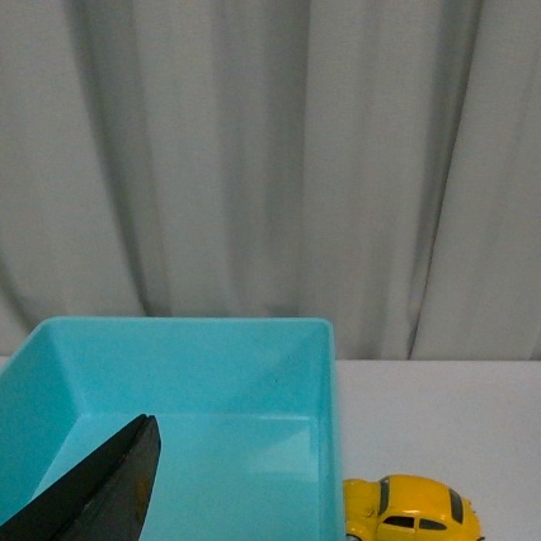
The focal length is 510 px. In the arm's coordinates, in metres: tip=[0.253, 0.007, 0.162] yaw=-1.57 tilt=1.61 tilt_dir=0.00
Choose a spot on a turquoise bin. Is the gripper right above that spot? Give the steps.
Turquoise bin: pixel (329, 382)
Where the gripper would land: below the picture
Gap right in the picture ≈ 0.010 m
Gap up in the picture ≈ 0.222 m
Picture right, in the arm's axes = (cos(yaw), sin(yaw)) = (cos(-1.57), sin(-1.57)) = (0.001, -1.000)
Picture up, in the arm's axes = (-sin(yaw), cos(yaw)) = (1.000, 0.001)
Move = gap right · picture right + gap up · picture up = 0.010 · (0.001, -1.000) + 0.222 · (1.000, 0.001) = (0.222, -0.010) m
Goal = tip + move = (0.253, 0.007) + (0.222, -0.010) = (0.475, -0.003) m
Distance to move = √(0.222² + (-0.010)²) = 0.222 m
Lined up (within 0.02 m)? 0.222 ≥ 0.02, so no
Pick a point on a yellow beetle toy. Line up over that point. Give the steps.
Yellow beetle toy: pixel (412, 514)
Where the gripper would land: below the picture
Gap right in the picture ≈ 0.065 m
Gap up in the picture ≈ 0.157 m
Picture right, in the arm's axes = (cos(yaw), sin(yaw)) = (cos(-1.57), sin(-1.57)) = (0.001, -1.000)
Picture up, in the arm's axes = (-sin(yaw), cos(yaw)) = (1.000, 0.001)
Move = gap right · picture right + gap up · picture up = 0.065 · (0.001, -1.000) + 0.157 · (1.000, 0.001) = (0.157, -0.065) m
Goal = tip + move = (0.253, 0.007) + (0.157, -0.065) = (0.410, -0.058) m
Distance to move = √(0.157² + (-0.065)²) = 0.170 m
Lined up to begin with (within 0.02 m)? 0.170 ≥ 0.02, so no
